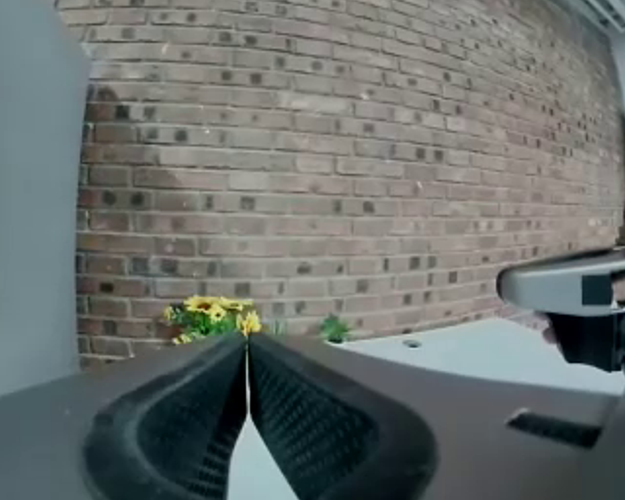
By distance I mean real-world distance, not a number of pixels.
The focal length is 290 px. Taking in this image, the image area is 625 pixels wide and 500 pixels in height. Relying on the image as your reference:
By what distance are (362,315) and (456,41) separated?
104.2cm

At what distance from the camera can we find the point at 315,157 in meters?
0.793

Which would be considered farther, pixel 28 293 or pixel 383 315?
pixel 383 315

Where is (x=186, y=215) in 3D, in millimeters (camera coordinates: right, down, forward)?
(-315, -81, 692)

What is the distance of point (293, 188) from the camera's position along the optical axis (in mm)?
784

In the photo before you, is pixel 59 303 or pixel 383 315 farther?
pixel 383 315

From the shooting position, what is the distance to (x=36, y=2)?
217mm

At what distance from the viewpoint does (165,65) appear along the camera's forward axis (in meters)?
0.603

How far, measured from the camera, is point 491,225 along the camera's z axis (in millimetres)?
1084

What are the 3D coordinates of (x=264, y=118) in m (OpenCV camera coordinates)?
(-0.118, -0.351, 0.725)

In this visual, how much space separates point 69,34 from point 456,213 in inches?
47.29

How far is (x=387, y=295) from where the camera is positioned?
3.102ft

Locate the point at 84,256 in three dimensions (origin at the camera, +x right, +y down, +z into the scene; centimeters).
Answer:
(-57.0, 4.0, 61.2)

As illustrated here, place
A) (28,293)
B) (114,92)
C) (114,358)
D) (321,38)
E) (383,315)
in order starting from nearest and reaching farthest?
(28,293)
(114,92)
(114,358)
(321,38)
(383,315)

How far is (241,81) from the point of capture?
0.685 meters

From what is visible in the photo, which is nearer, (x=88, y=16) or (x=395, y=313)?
(x=88, y=16)

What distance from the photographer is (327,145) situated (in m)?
0.800

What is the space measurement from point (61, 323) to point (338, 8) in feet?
3.806

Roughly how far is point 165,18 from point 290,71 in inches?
15.38

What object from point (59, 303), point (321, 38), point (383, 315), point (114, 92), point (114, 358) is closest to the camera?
point (59, 303)

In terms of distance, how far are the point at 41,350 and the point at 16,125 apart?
412 mm

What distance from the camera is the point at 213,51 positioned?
25.33 inches

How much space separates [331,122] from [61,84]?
683mm
